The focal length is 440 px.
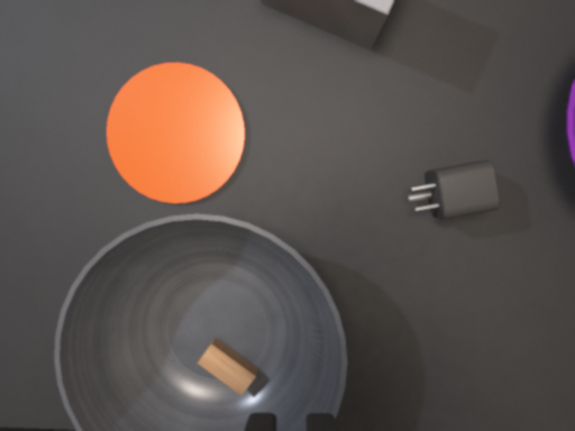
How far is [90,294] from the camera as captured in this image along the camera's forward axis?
26.5 centimetres

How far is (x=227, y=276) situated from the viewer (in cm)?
30.0

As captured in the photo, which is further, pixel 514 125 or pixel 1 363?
pixel 1 363

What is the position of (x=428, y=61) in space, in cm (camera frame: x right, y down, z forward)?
(9.3, -10.1, 29.0)

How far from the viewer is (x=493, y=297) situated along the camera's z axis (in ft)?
0.98

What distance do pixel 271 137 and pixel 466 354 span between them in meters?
0.20

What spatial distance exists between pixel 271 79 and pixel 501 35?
0.15 meters

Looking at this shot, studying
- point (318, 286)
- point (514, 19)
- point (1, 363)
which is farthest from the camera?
point (1, 363)

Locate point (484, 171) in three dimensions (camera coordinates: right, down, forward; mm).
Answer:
(117, -26, 263)

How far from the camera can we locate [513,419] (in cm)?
30.5

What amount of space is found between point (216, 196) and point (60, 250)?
0.382 ft

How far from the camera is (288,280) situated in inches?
11.09

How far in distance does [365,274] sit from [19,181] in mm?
247

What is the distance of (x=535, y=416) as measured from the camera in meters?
0.30

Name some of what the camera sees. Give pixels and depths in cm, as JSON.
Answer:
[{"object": "bowl", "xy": [176, 314], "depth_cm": 30.4}, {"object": "block", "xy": [228, 366], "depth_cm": 29.1}, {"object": "plug", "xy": [459, 190], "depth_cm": 26.4}, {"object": "coaster", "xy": [175, 133], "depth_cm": 29.5}]

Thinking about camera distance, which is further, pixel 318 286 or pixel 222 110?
pixel 222 110

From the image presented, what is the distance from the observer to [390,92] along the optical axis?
29.2 centimetres

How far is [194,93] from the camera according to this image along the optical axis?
293 mm
